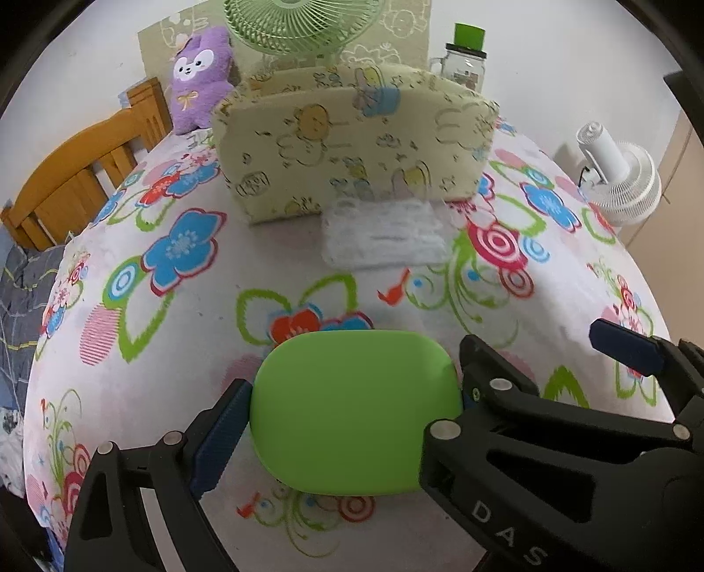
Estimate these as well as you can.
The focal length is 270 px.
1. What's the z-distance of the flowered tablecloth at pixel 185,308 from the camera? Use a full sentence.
The flowered tablecloth at pixel 185,308 sits 15.7 cm from the camera.
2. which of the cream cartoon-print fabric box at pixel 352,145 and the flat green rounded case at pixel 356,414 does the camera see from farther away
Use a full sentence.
Between the cream cartoon-print fabric box at pixel 352,145 and the flat green rounded case at pixel 356,414, the one lying at greater depth is the cream cartoon-print fabric box.
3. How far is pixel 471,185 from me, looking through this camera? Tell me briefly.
Pixel 471,185 lies at roughly 19.4 cm from the camera.
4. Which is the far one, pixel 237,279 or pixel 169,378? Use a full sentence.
Between pixel 237,279 and pixel 169,378, the object deeper in the scene is pixel 237,279.
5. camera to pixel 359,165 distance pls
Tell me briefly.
Pixel 359,165 lies at roughly 16.4 cm from the camera.
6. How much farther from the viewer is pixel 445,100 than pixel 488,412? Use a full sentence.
Along the viewing axis, pixel 445,100 lies beyond pixel 488,412 by 6.2 cm.
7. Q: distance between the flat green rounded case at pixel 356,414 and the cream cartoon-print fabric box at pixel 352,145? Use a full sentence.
The cream cartoon-print fabric box at pixel 352,145 lies at a distance from the flat green rounded case at pixel 356,414 of about 15.3 cm.
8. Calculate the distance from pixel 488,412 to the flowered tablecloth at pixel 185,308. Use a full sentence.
The vector from pixel 488,412 to the flowered tablecloth at pixel 185,308 has a length of 18.0 cm.
